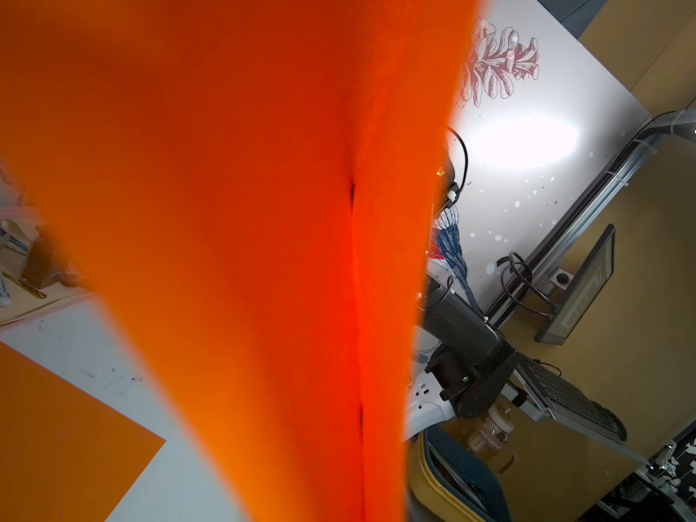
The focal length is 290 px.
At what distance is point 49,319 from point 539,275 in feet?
3.162

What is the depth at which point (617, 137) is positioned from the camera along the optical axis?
0.592m

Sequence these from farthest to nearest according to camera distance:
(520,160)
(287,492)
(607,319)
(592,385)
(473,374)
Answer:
(592,385) > (607,319) > (520,160) > (473,374) > (287,492)

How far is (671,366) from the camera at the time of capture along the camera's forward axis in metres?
0.779

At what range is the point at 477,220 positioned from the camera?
26.23 inches

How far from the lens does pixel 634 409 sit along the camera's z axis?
0.818 m

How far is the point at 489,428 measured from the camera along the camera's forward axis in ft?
2.628

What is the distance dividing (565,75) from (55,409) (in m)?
1.028

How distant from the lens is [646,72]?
666mm

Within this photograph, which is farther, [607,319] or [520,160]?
[607,319]

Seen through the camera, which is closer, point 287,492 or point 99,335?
point 287,492

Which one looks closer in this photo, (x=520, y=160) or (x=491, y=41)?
(x=491, y=41)

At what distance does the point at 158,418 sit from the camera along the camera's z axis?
1.661ft

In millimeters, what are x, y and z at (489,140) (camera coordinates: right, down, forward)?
(306, -245, 616)

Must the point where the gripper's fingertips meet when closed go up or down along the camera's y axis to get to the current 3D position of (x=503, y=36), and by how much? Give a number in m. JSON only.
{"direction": "up", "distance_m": 0.468}

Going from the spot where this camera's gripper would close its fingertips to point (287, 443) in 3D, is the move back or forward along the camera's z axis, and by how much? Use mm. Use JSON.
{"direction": "forward", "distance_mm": 67}

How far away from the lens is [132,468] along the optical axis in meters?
0.435

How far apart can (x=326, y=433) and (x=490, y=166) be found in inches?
24.99

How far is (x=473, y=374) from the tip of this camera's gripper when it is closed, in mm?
361

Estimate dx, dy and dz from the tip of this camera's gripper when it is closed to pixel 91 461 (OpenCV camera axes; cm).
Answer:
(-35.0, 20.5, 31.9)

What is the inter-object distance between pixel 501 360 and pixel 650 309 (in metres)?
0.694

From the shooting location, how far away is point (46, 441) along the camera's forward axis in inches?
15.97

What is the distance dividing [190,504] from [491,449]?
73.7cm

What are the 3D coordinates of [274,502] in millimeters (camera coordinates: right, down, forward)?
(-15, 47, 63)

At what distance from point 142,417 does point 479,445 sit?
2.648ft

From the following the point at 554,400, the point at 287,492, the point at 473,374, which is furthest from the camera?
the point at 554,400

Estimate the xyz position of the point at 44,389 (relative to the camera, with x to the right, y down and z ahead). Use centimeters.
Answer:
(-44.1, 17.4, 44.9)
